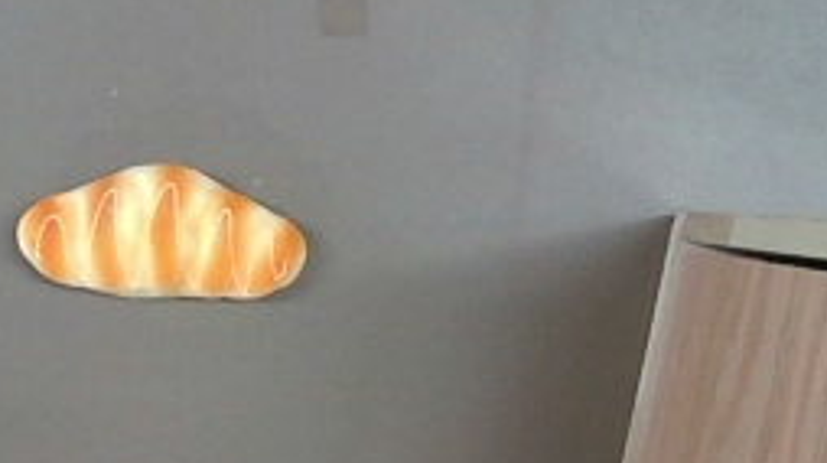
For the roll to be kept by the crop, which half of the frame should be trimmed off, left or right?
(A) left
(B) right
(B)
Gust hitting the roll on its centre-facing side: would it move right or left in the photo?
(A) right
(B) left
(B)
